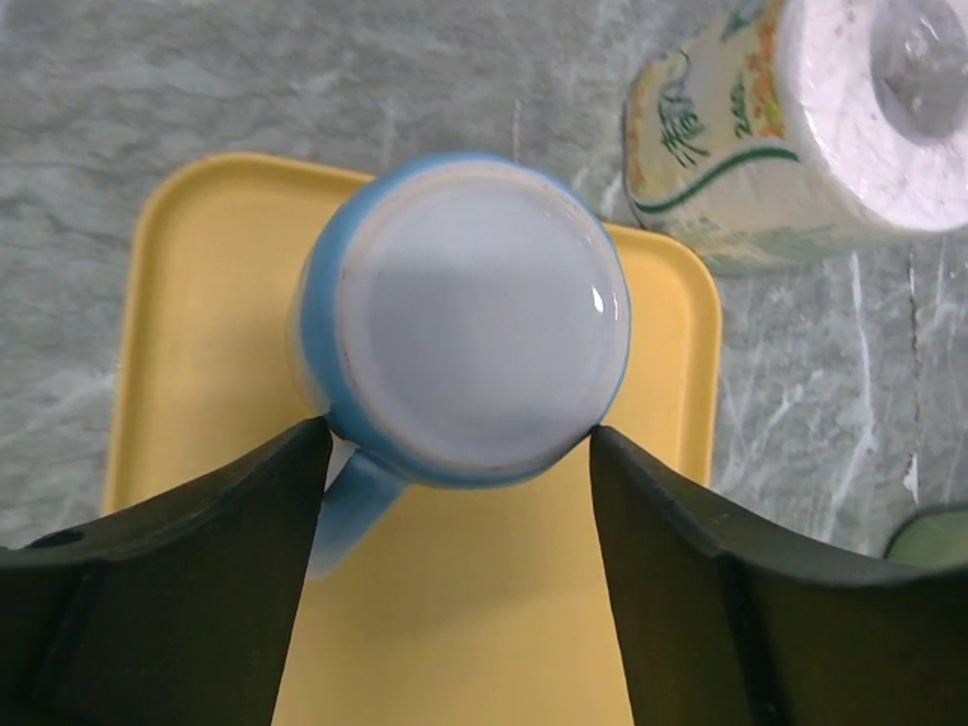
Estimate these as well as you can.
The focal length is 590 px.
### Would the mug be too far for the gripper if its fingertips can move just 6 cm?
nope

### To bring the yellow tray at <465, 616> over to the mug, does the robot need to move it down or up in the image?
up

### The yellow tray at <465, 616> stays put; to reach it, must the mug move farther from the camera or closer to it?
farther

